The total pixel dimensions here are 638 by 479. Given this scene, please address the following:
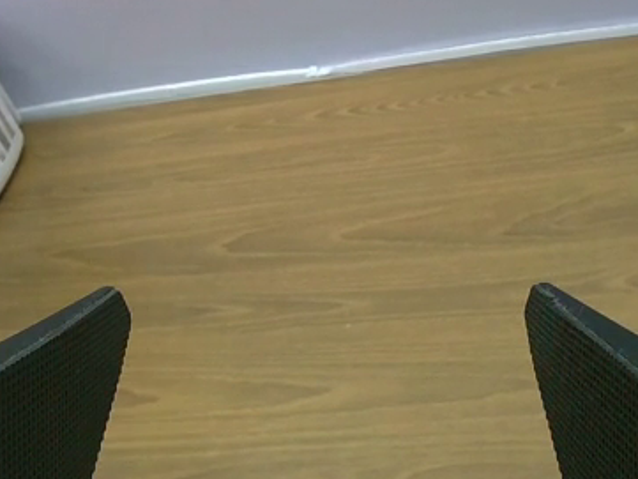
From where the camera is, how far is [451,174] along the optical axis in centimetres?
59.3

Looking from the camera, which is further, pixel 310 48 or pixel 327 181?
pixel 310 48

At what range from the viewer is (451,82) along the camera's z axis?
2.239 ft

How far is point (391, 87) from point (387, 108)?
1.35 inches

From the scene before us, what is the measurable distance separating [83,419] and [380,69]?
650 mm

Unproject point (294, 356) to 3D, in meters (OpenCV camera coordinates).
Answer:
(-0.018, 0.085, 0.515)

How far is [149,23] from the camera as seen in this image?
2.580 feet

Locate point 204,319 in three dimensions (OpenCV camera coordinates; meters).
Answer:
(-0.092, 0.063, 0.567)

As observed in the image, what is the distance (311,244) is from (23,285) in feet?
0.933

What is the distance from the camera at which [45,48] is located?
0.841 metres

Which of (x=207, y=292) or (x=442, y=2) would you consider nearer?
(x=207, y=292)

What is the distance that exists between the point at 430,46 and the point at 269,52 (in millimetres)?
183

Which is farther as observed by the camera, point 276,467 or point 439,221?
point 439,221

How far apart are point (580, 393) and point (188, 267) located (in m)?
0.522

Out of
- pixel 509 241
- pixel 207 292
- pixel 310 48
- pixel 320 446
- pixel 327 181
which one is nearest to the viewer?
pixel 320 446

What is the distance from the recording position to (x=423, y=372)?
47.3 centimetres

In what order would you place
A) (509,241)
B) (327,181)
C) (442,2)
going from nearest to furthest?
(509,241), (327,181), (442,2)

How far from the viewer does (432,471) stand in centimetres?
42.6

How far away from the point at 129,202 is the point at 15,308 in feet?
0.477

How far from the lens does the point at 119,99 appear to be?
85.2cm

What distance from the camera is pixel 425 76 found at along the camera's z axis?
0.700m

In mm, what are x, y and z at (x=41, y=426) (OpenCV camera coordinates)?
(-44, 30, 113)

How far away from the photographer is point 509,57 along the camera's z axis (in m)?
0.683
